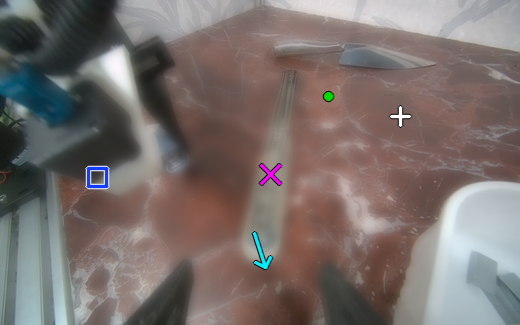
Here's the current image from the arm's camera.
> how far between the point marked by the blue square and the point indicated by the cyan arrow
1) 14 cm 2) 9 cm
1)
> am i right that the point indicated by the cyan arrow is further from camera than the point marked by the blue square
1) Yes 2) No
1)
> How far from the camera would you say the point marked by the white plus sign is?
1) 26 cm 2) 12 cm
1)
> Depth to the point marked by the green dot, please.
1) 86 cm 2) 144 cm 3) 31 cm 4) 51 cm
3)
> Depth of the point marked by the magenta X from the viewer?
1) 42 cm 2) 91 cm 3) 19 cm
3)
